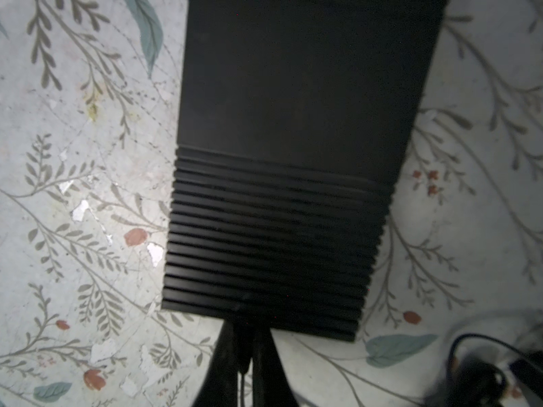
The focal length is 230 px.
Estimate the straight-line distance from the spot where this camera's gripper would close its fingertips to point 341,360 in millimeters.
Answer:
55

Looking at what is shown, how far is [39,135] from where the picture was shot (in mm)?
84

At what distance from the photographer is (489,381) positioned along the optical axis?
11.4cm

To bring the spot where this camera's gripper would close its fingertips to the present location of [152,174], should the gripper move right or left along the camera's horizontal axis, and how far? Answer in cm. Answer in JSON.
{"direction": "left", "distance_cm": 3.8}

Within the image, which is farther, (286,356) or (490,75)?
(286,356)

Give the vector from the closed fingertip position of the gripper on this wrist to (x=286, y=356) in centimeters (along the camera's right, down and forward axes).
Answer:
(1.8, 2.1, 1.9)

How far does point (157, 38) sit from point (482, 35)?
0.381 ft

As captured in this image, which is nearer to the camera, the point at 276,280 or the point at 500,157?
the point at 276,280

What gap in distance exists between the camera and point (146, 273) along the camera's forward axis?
0.328ft

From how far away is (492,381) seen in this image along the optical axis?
0.373 feet

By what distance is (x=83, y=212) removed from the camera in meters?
0.09

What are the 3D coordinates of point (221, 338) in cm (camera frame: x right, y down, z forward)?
(-1.7, 4.2, 7.6)

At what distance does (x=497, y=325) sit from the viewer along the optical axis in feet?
0.38

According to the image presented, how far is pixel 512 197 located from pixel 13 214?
211 millimetres

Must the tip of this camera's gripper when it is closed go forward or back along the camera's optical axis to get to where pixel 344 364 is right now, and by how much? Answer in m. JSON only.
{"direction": "forward", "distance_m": 0.022}

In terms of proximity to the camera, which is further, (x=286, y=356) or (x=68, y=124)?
(x=286, y=356)

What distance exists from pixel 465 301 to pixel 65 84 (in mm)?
188

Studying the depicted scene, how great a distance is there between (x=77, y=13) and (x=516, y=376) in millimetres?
233

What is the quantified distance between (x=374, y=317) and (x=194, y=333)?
0.09 m

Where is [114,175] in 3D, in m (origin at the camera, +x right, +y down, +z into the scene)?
(-0.066, -0.011, 0.089)

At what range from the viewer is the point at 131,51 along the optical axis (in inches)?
3.14

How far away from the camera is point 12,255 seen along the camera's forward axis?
0.09 metres

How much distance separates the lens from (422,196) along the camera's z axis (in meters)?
0.10

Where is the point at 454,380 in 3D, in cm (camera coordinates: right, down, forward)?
(8.6, 7.8, 12.1)

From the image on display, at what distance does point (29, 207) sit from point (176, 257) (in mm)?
79
